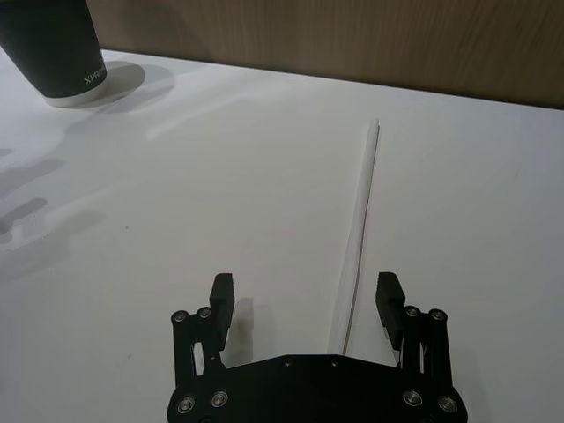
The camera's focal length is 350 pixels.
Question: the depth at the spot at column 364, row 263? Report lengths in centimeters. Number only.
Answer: 20.9

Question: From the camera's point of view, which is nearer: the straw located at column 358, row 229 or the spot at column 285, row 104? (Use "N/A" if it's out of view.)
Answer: straw located at column 358, row 229

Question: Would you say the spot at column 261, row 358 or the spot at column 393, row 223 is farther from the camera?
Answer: spot at column 393, row 223

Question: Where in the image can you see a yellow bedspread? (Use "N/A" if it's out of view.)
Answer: N/A

